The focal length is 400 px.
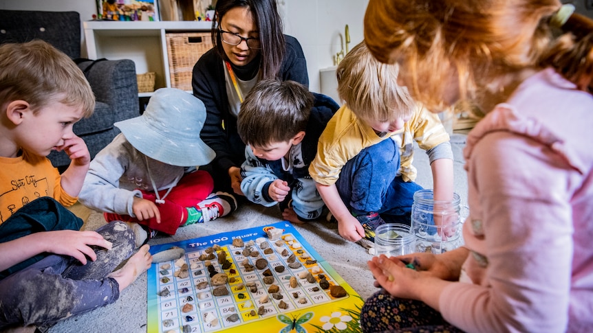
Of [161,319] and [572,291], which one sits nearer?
[572,291]

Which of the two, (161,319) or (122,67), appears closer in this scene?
(161,319)

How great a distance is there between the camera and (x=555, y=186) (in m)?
0.39

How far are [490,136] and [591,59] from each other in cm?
13

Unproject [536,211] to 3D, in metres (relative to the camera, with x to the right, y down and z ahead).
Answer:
(0.24, 0.04, 0.39)

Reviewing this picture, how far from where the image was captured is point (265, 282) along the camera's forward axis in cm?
97

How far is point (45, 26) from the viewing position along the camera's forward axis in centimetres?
219

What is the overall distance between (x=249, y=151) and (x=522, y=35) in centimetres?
104

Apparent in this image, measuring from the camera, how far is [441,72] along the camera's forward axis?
0.47 m

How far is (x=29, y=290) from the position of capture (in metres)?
0.78

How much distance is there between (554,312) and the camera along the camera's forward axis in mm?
407

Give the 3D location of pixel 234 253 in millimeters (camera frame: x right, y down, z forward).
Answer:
(-174, 246, 1129)

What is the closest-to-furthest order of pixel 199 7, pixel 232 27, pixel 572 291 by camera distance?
1. pixel 572 291
2. pixel 232 27
3. pixel 199 7

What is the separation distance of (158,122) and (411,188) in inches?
32.6

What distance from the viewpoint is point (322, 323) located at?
0.82 meters

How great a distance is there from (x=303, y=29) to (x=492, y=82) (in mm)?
2358

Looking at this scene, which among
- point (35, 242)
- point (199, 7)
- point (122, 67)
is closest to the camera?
point (35, 242)

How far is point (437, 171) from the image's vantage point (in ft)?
3.71

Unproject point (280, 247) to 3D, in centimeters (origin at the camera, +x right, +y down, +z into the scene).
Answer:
(-5, 23, 115)

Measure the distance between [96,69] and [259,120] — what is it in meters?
1.18

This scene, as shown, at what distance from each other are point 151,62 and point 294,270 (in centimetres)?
206

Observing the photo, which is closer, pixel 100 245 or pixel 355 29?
pixel 100 245

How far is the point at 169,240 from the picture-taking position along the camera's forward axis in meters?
1.27
